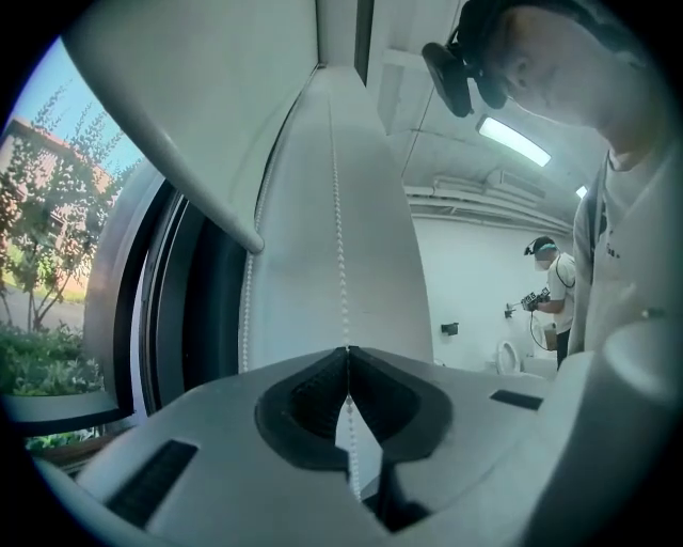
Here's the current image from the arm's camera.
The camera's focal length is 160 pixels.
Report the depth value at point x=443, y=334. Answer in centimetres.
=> 158.9 centimetres
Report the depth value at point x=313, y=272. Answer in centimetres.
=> 18.4 centimetres
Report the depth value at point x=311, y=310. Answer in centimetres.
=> 17.2 centimetres
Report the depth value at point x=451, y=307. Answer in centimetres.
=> 166.9 centimetres
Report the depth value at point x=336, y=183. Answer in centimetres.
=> 21.9 centimetres
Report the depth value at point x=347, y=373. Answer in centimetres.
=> 9.9 centimetres
